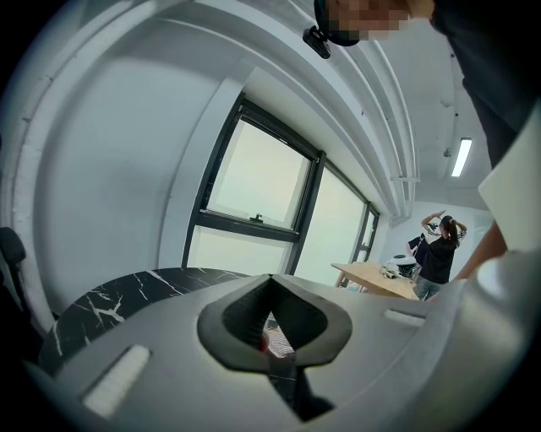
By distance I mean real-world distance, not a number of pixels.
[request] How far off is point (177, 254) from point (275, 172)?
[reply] 88.2 centimeters
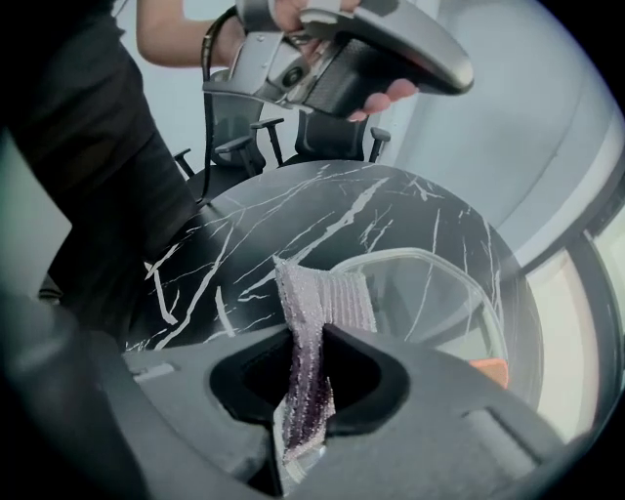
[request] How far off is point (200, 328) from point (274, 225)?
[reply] 16.0 centimeters
